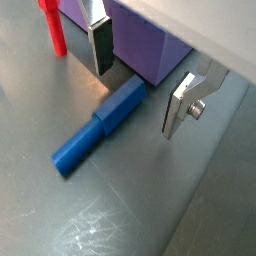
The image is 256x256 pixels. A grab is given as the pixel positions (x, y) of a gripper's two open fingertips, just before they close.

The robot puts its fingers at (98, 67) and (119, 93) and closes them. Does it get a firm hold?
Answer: No

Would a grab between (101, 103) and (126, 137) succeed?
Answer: Yes

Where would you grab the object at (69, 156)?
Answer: [[92, 110], [119, 145]]

